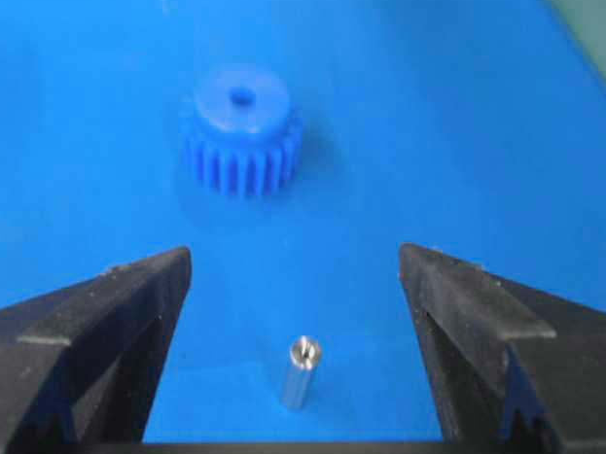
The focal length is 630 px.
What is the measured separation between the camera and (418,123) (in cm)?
38.3

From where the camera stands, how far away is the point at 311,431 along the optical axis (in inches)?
10.27

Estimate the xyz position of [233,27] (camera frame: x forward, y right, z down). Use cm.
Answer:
(42.2, -4.6, -13.3)

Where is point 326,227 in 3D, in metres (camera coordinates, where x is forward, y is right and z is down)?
(0.327, 0.012, 0.001)

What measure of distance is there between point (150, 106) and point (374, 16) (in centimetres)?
17.9

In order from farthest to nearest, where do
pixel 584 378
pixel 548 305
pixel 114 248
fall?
1. pixel 114 248
2. pixel 548 305
3. pixel 584 378

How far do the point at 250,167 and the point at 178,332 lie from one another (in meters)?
0.092

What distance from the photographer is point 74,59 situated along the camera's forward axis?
1.262 feet

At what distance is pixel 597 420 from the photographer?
0.250 feet

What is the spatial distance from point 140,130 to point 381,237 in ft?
0.483

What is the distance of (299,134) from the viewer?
328 mm

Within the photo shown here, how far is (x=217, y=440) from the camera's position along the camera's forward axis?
10.02 inches

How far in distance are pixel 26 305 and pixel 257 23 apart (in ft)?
1.165

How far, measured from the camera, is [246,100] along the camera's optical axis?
1.071 feet

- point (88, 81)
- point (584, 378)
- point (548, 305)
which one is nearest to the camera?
point (584, 378)

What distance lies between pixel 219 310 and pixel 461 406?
0.615 feet

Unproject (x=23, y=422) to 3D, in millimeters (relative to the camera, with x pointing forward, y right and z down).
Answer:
(72, -32, 23)

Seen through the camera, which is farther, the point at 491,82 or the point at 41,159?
the point at 491,82

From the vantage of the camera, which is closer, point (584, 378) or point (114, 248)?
point (584, 378)

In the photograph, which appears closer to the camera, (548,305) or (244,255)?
(548,305)

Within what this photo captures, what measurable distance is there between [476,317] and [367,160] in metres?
0.266

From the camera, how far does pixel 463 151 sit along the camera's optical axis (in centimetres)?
37.3

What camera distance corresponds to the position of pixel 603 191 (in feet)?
1.201
